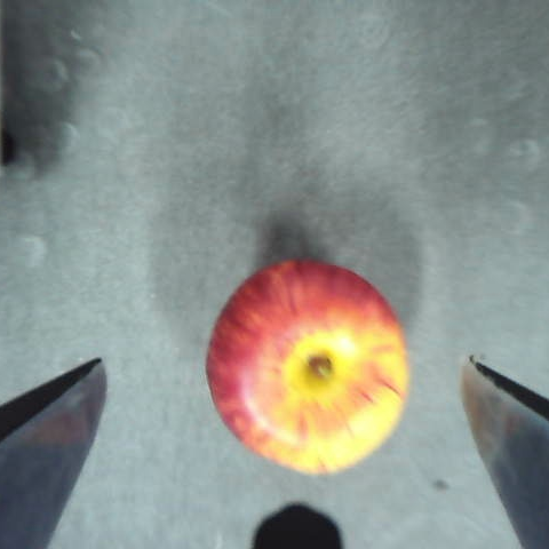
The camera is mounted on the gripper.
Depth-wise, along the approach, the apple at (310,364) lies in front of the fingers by 0.04 meters.
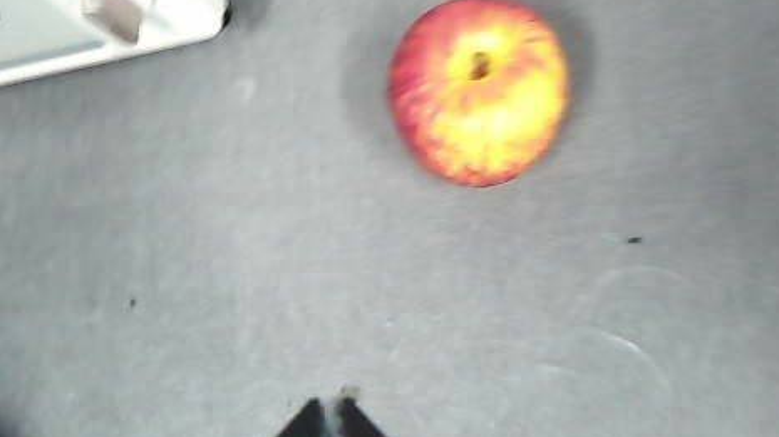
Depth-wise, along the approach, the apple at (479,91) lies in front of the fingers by 0.19 meters.
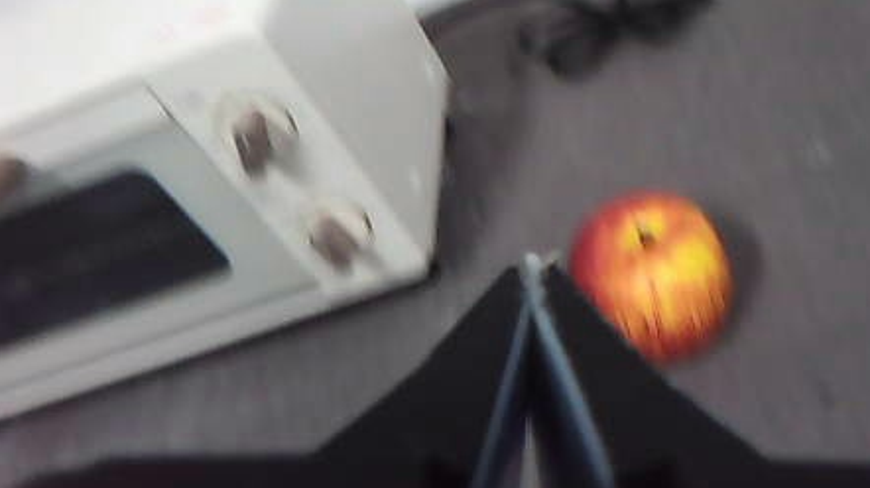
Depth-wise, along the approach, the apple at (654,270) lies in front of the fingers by 0.22 meters.
